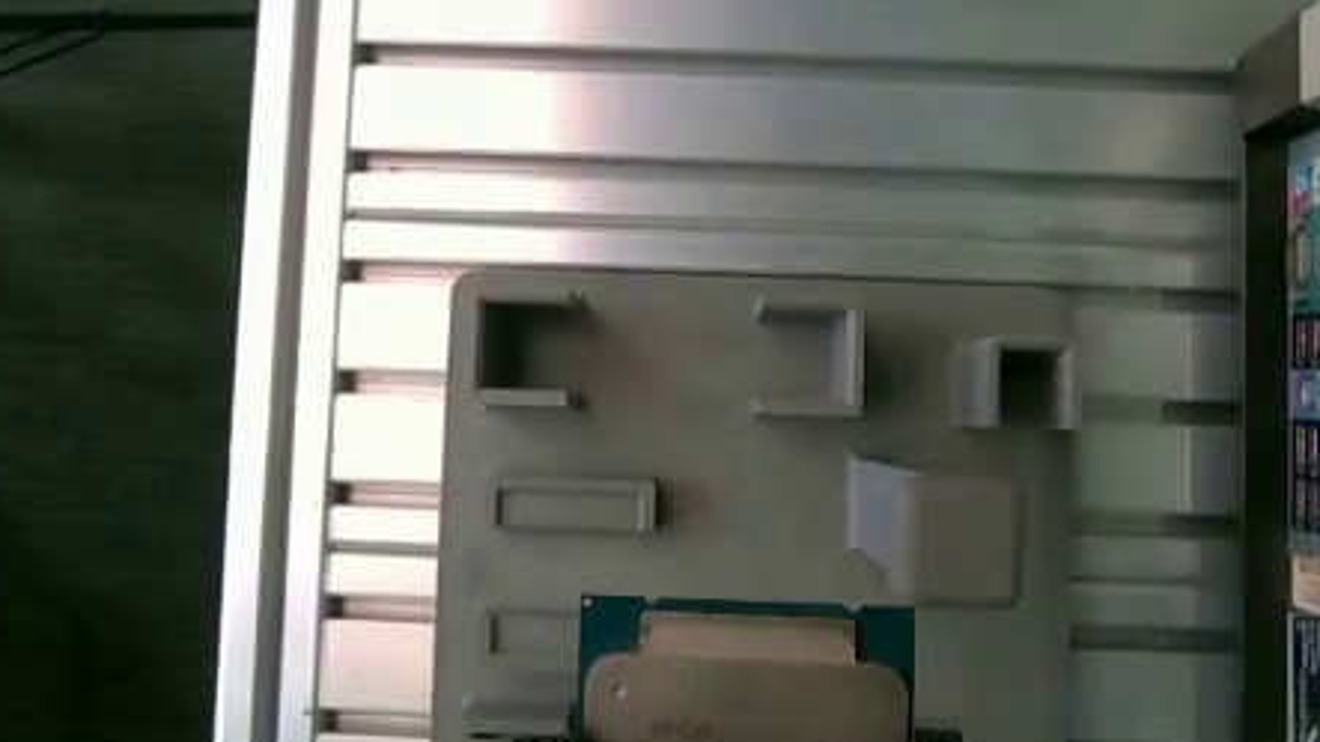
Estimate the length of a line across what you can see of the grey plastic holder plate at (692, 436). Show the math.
True size ≈ 21.8 cm
Opposite edges: (438, 556), (1066, 575)
Apparent size = √((1066 - 438)² + (575 - 556)²) = 628 px
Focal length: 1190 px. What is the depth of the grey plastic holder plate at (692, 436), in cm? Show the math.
Distance from the camera = focal length × true size / apparent size = 1190 × 21.8 / 628 = 41.3 cm
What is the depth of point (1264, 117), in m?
0.39
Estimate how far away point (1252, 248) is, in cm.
40.1
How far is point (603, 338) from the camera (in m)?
0.42
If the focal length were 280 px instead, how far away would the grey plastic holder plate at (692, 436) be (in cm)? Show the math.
Distance from the camera = focal length × true size / apparent size = 280 × 21.8 / 628 = 9.7 cm
